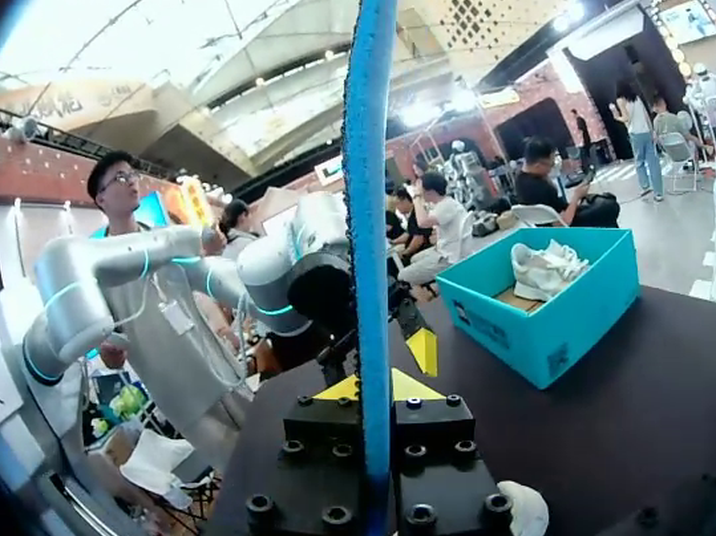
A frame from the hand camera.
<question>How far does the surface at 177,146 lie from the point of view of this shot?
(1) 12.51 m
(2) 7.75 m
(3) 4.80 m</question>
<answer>(3) 4.80 m</answer>
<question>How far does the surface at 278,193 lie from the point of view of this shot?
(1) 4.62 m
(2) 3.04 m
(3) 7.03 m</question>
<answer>(3) 7.03 m</answer>
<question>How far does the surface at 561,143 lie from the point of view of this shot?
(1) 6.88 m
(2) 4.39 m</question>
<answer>(2) 4.39 m</answer>
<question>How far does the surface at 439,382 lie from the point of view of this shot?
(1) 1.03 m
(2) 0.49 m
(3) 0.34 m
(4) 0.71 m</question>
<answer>(2) 0.49 m</answer>
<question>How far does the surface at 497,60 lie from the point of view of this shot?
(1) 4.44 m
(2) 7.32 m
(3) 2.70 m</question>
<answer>(1) 4.44 m</answer>
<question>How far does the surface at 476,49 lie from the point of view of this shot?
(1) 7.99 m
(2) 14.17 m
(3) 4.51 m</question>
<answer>(3) 4.51 m</answer>
